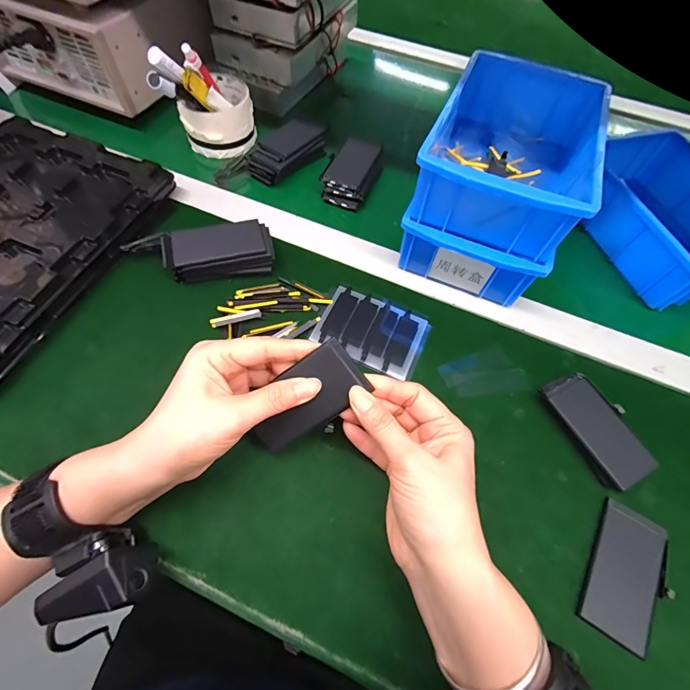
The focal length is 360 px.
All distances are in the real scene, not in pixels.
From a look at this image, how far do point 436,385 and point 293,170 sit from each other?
31.4 centimetres

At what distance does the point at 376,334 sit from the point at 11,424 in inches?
12.02

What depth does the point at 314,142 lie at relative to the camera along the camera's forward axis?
44.4cm

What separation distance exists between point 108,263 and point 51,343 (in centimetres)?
8.8

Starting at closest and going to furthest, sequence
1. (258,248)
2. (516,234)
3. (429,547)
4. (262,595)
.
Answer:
(429,547) → (262,595) → (516,234) → (258,248)

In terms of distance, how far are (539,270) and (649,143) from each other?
29.3cm

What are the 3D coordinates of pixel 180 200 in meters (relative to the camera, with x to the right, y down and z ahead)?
(-0.186, -0.164, 0.410)

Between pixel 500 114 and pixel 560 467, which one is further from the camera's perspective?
pixel 500 114

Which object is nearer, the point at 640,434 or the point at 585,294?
the point at 640,434

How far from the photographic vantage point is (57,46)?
416 mm

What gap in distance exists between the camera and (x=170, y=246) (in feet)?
1.112

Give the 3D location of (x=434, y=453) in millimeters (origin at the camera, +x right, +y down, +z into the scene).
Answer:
(54, 66, 221)

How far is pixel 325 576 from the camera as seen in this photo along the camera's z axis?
25.0cm

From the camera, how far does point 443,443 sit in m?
0.225

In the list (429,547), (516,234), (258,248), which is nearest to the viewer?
(429,547)

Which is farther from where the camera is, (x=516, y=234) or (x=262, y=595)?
(x=516, y=234)

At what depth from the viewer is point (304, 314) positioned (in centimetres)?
34.8

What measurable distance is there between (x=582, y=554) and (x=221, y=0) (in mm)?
696

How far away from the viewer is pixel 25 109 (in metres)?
0.520

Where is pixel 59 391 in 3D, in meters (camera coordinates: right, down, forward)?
(-0.237, 0.038, 0.302)

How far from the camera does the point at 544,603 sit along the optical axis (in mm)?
245

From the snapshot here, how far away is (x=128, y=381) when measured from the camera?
0.317m

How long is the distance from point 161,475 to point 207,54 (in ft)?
1.882
